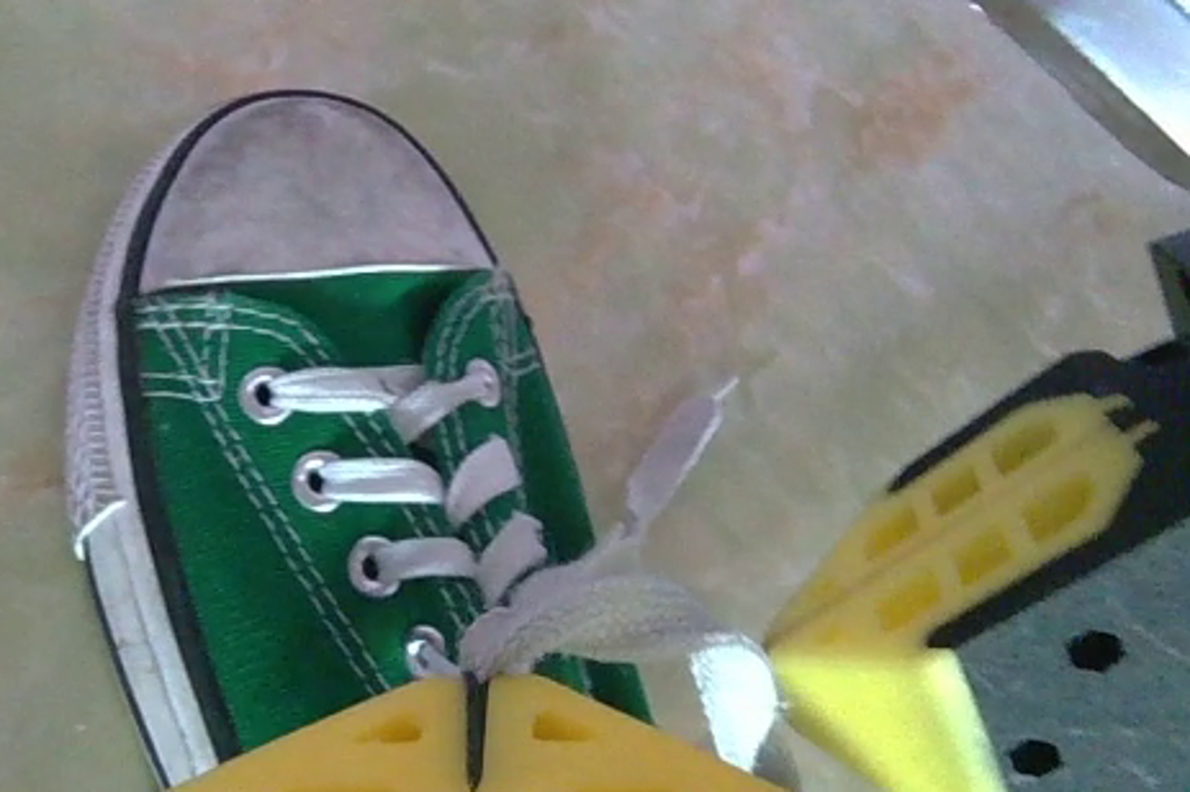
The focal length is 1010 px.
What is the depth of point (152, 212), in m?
0.183
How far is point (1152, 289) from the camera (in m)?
0.428
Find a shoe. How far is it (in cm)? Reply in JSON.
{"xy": [319, 464], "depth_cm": 16.8}
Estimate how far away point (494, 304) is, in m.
0.193
